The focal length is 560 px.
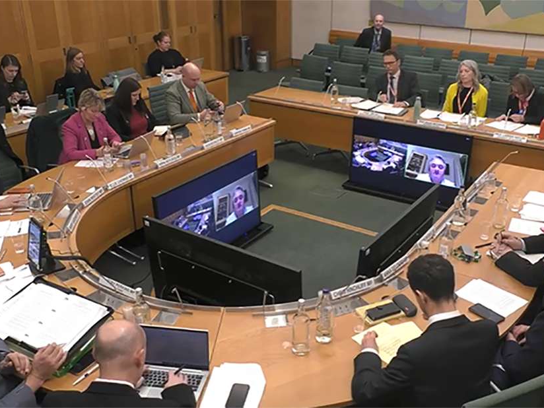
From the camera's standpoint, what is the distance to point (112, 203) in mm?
4485

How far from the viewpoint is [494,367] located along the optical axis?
9.06 feet

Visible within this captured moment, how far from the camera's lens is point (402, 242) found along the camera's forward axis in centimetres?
330

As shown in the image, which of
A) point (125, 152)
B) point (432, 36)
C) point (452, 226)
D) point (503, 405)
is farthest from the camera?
point (432, 36)

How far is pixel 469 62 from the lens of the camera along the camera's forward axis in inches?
236

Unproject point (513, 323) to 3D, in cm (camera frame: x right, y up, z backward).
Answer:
(124, -61, -282)

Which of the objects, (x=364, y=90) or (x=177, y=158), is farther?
(x=364, y=90)

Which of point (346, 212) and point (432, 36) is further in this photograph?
point (432, 36)

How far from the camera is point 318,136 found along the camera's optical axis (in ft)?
22.3

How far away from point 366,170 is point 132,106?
2.60 m

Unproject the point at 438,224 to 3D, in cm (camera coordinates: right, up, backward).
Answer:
(114, -14, -379)

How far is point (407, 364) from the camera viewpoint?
2.18 m

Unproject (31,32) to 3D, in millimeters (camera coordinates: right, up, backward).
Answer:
(-3411, 2431, -8056)

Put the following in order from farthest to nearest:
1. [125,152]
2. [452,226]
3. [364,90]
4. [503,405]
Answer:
[364,90]
[125,152]
[452,226]
[503,405]

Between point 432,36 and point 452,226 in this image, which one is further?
point 432,36

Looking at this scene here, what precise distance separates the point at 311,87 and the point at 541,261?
4913 millimetres

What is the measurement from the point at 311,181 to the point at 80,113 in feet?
9.00

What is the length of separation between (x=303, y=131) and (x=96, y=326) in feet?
15.2

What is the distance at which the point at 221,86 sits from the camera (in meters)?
8.89

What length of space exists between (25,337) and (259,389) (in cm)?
115

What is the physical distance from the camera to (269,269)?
2.75 metres

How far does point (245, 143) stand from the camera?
5.81 metres

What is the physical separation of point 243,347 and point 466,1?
9.28m
